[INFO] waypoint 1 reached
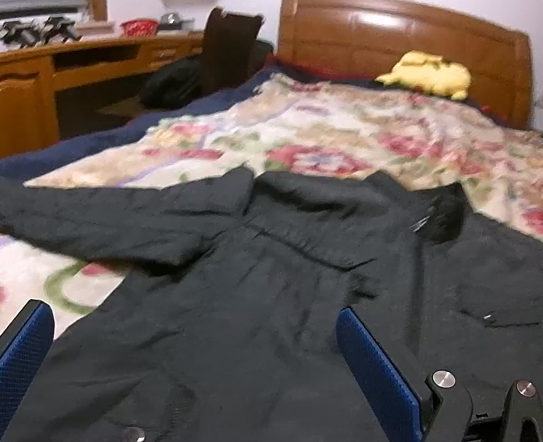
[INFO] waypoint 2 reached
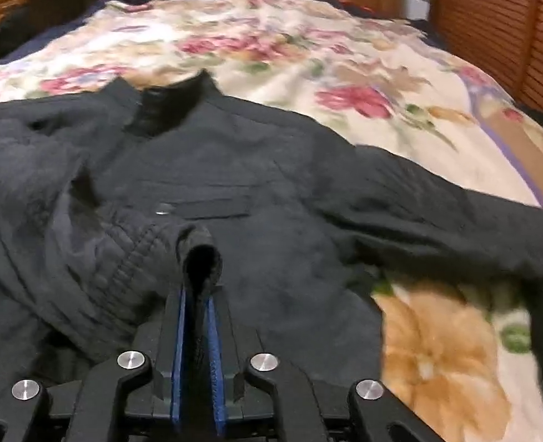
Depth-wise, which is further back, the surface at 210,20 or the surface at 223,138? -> The surface at 210,20 is more distant.
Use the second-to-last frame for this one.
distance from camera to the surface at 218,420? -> Maybe 7.3 inches.
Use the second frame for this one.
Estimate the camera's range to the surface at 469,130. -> Depth: 18.7 inches.
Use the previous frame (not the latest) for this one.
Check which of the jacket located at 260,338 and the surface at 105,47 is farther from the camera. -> The surface at 105,47 lies farther out.
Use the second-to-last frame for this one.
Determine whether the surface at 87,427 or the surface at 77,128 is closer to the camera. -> The surface at 87,427 is the nearer one.
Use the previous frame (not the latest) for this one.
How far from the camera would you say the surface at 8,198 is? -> Estimated at 15.3 inches.
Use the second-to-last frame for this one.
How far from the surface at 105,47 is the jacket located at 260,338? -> It comes to 58.2 inches.
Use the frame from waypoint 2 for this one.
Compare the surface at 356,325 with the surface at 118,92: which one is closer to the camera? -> Going with the surface at 356,325.
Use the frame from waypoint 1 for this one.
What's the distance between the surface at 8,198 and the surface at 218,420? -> Best guess: 17.1 inches.
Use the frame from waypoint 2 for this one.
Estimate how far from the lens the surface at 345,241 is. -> It's 9.8 inches away.
